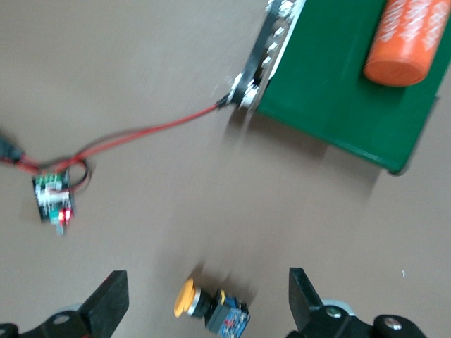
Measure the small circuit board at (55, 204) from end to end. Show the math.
Physical span ~ 6.9 cm
Endpoints: (49, 174), (61, 235)
Span in the image = sqrt((61 - 49)**2 + (235 - 174)**2) = 62 px
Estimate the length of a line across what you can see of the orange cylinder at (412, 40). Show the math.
Physical span ~ 4.8 cm
Endpoints: (378, 29), (436, 49)
Span in the image = sqrt((436 - 378)**2 + (49 - 29)**2) = 61 px
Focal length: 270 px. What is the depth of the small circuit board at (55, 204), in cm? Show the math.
Distance from the camera = focal length * physical span / span in the image = 270 * 6.9 / 62 = 30.0 cm
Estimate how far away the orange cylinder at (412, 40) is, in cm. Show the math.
Distance from the camera = focal length * physical span / span in the image = 270 * 4.8 / 61 = 21.2 cm
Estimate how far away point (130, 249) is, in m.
0.309
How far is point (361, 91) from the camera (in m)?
0.249
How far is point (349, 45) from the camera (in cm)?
24.6
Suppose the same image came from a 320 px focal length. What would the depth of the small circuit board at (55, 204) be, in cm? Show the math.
Distance from the camera = focal length * physical span / span in the image = 320 * 6.9 / 62 = 35.6 cm
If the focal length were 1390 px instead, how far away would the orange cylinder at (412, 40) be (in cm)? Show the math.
Distance from the camera = focal length * physical span / span in the image = 1390 * 4.8 / 61 = 109.4 cm
